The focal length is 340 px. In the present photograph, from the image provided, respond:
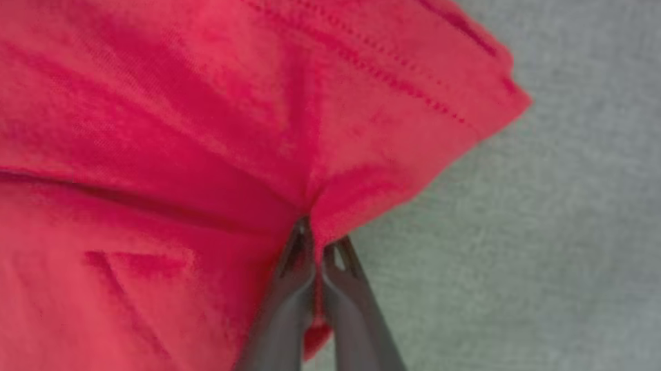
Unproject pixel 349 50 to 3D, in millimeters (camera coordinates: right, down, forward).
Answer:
(5, -36, 93)

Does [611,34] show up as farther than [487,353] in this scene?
No

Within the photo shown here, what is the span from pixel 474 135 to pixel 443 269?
0.043 metres

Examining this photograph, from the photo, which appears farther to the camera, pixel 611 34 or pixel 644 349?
pixel 644 349

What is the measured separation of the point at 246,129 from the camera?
95 millimetres

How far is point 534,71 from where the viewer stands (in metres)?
0.097

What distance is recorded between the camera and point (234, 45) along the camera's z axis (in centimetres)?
9.1

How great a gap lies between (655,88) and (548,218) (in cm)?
5.0

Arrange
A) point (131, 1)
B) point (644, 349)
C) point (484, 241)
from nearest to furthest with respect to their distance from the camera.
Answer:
point (131, 1)
point (484, 241)
point (644, 349)

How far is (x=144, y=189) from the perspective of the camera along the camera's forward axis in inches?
3.65

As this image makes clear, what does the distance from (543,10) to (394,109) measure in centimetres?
4.8

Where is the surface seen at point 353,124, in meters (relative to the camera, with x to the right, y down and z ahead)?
(0.006, -0.017, 0.095)

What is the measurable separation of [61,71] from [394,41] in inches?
3.53

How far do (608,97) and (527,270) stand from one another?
0.058 metres

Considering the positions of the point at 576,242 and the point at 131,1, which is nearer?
the point at 131,1

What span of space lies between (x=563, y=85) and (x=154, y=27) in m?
0.115

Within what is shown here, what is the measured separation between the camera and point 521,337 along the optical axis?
0.119 meters

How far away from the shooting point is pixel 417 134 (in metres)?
0.096

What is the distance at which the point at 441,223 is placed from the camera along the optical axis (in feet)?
0.343

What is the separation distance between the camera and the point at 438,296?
0.364 ft

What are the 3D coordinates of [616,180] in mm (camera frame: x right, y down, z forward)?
(91, -2, 109)

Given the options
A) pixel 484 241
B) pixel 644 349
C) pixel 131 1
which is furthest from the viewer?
pixel 644 349

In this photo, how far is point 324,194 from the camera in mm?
96
